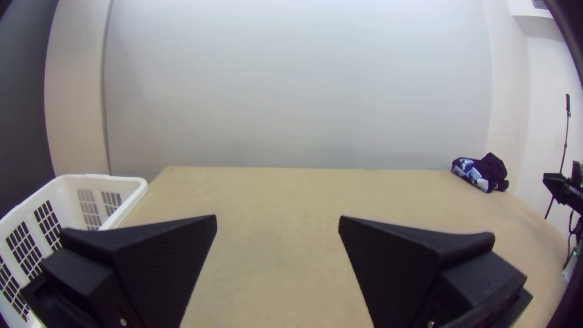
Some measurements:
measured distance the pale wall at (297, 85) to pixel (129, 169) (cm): 71
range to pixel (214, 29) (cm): 53
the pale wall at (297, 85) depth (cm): 62
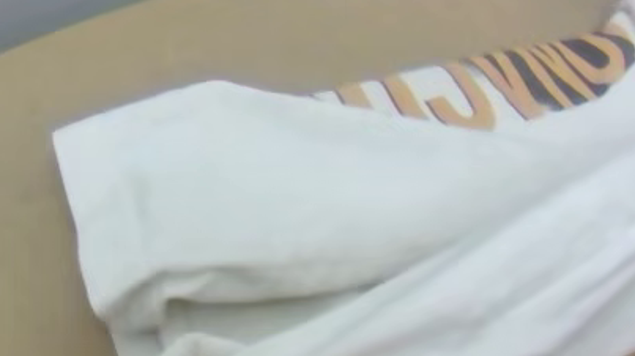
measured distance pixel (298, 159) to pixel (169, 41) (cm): 15
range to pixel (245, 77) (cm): 36
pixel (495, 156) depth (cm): 32
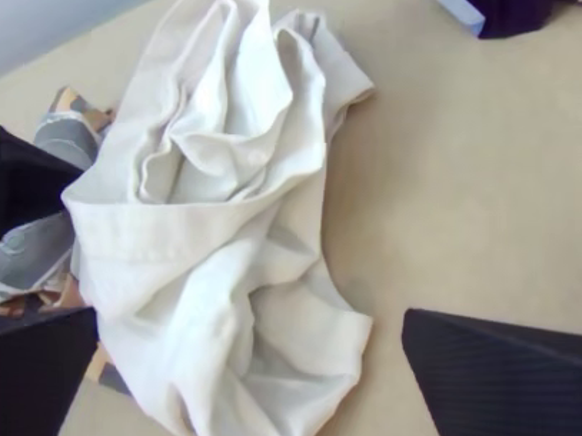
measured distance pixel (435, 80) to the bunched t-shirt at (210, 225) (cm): 18
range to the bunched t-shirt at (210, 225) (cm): 22
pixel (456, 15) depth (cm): 30
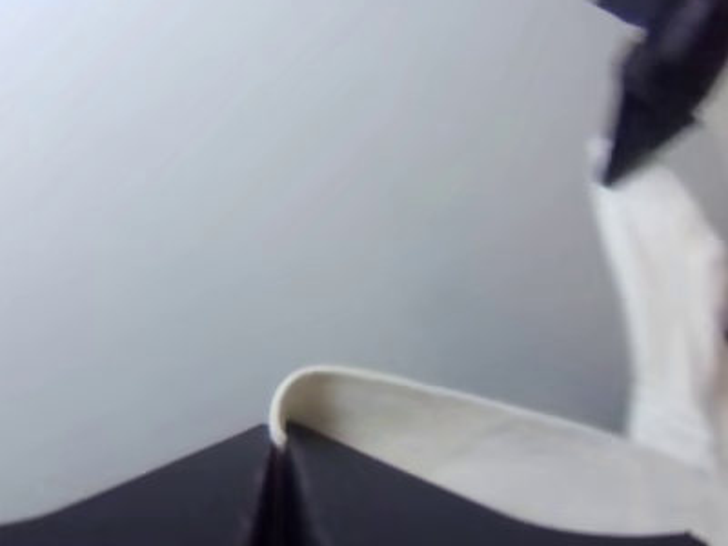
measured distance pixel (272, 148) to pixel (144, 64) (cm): 17
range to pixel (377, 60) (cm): 76
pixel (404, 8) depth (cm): 79
